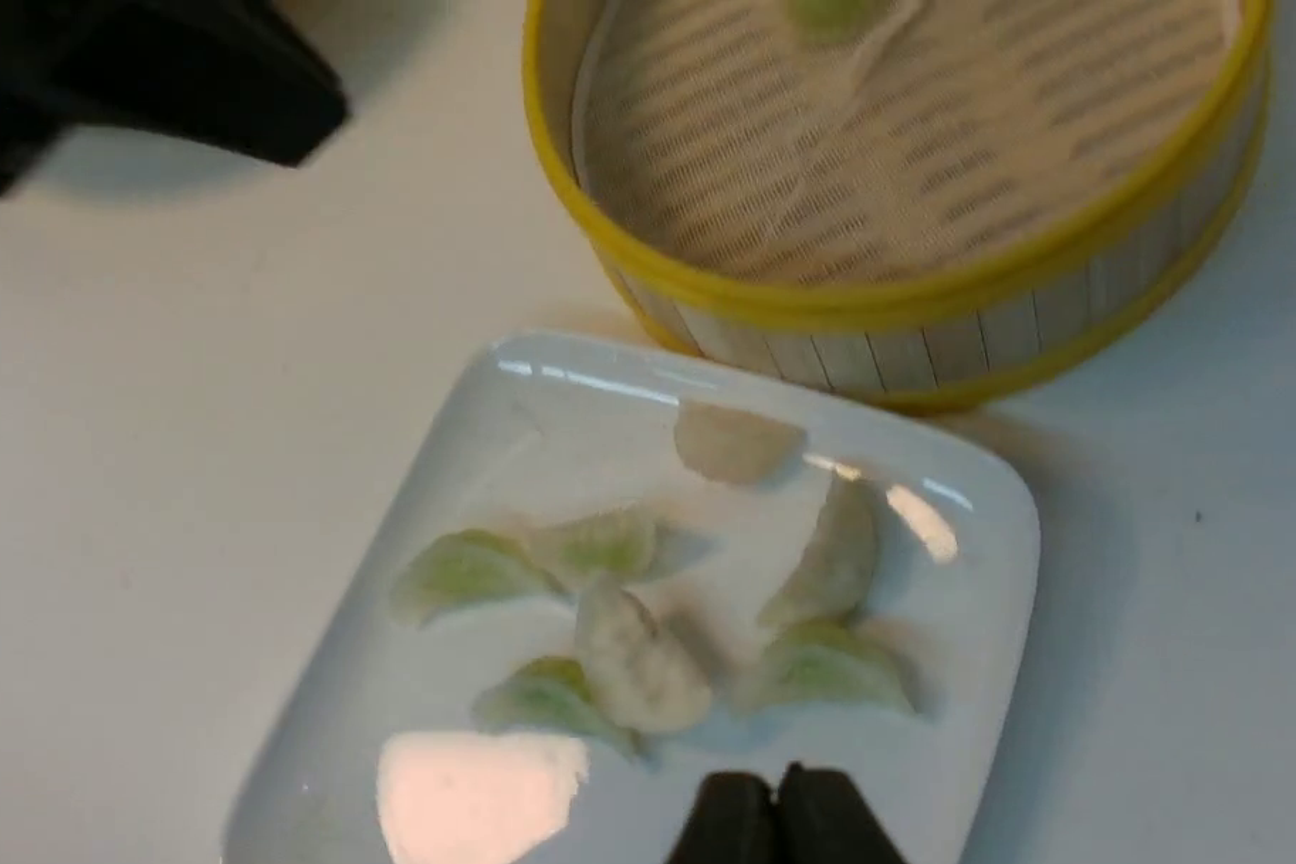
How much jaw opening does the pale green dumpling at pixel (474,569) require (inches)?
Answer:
1.1 in wide.
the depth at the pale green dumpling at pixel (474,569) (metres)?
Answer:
It's 0.461 m away.
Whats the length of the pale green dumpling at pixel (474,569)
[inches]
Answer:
My estimate is 2.0 in.
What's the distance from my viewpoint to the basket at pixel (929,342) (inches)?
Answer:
Somewhere near 15.9 in.
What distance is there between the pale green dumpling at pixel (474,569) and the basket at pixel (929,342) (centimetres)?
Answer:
I'd say 18.0 cm.
